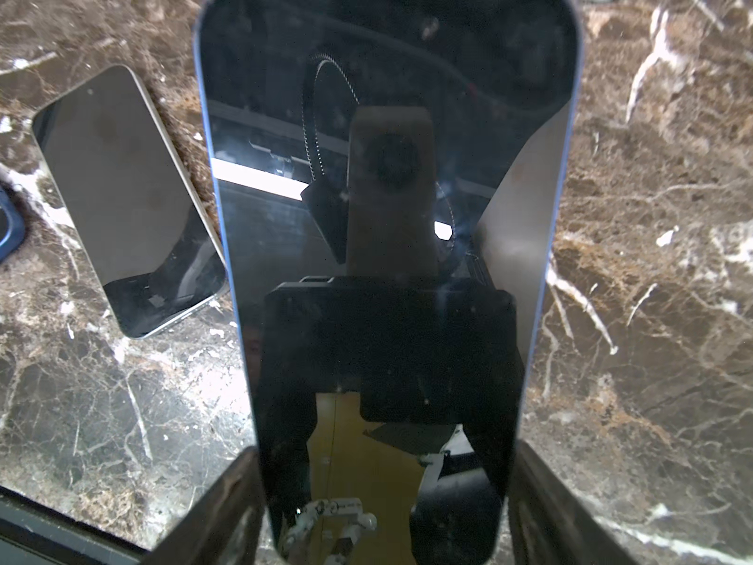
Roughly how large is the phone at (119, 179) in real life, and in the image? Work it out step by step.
Real size ≈ 15.5 cm
Edge pixels: (76, 87), (184, 316)
Size in pixels = √((184 - 76)² + (316 - 87)²) = 253 px
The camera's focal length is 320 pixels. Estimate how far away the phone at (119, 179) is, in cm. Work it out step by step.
Depth = focal length × real size / size in pixels = 320 × 15.5 / 253 = 19.6 cm
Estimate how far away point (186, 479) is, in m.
0.181
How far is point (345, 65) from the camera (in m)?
0.065
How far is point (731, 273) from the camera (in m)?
0.178
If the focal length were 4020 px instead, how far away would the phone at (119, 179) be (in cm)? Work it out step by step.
Depth = focal length × real size / size in pixels = 4020 × 15.5 / 253 = 246.3 cm
